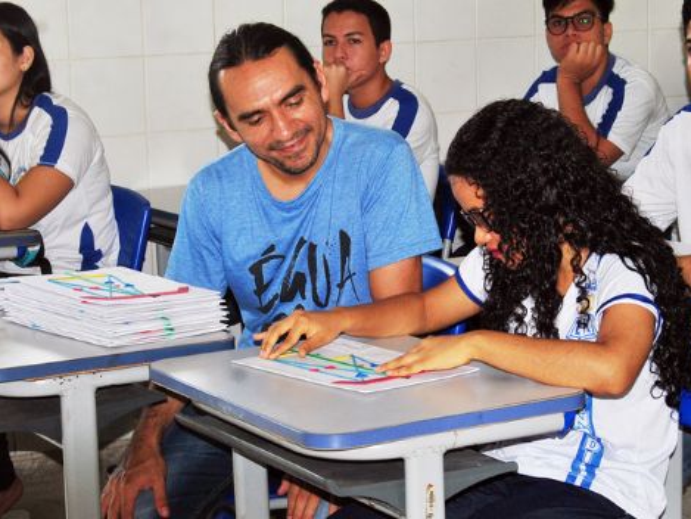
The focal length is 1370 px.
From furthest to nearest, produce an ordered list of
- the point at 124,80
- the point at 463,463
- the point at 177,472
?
the point at 124,80, the point at 177,472, the point at 463,463

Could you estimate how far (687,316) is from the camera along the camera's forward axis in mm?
2035

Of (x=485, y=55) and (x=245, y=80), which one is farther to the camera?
(x=485, y=55)

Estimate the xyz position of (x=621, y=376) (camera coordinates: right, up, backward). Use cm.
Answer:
(37, -16, -184)

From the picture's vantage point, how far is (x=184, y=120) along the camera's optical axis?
429 centimetres

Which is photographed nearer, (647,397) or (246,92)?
(647,397)

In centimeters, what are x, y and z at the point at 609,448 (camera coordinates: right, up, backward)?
(38, -27, -197)

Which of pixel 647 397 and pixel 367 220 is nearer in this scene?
pixel 647 397

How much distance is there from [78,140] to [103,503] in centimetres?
135

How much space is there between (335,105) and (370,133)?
174 cm

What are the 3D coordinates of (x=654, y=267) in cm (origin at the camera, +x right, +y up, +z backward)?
(44, -1, -196)

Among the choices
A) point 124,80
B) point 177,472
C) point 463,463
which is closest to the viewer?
point 463,463

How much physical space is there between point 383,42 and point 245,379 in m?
2.68

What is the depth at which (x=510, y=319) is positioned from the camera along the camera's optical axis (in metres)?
2.14

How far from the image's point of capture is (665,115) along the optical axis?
4.54 m

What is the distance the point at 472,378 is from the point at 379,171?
77cm

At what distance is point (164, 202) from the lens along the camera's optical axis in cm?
396

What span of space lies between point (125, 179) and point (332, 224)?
1.89 metres

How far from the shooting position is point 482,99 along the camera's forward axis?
4.74 metres

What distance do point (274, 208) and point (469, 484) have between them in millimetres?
917

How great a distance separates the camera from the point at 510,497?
1.92 meters

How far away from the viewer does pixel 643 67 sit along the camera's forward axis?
4887 millimetres

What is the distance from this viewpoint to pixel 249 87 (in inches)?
97.0
